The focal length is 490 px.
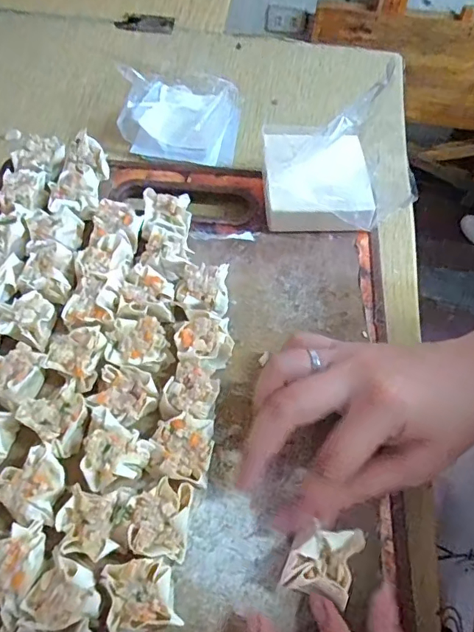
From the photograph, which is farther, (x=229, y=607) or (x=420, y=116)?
(x=420, y=116)

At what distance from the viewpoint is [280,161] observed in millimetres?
368

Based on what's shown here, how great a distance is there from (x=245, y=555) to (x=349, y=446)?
0.083m

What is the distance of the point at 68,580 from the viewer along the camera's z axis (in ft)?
0.752

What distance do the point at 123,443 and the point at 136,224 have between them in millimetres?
156

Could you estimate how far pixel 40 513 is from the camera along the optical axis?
247mm

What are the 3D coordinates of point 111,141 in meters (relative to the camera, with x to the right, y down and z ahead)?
(-0.113, -0.156, 0.438)

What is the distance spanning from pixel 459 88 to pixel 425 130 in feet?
0.551

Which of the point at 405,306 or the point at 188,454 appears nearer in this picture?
the point at 188,454

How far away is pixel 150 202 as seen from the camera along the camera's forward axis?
1.162 feet

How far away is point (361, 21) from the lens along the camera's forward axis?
136.6cm

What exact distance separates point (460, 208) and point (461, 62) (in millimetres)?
538

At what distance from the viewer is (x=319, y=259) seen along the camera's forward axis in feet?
1.179

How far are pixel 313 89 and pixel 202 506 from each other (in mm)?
402

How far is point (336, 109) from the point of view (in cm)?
47.9

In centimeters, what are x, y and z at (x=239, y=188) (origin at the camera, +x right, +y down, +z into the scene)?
(0.2, -10.1, 38.8)

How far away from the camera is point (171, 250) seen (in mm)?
332

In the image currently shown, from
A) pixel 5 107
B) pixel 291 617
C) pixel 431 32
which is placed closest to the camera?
pixel 291 617

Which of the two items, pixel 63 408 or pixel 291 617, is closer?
pixel 291 617

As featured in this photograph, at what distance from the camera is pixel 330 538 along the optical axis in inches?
9.54

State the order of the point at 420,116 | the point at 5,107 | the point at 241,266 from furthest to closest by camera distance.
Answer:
1. the point at 420,116
2. the point at 5,107
3. the point at 241,266

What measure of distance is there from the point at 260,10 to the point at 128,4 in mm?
1078

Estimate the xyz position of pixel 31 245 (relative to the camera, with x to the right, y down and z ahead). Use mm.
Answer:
(-141, -48, 334)
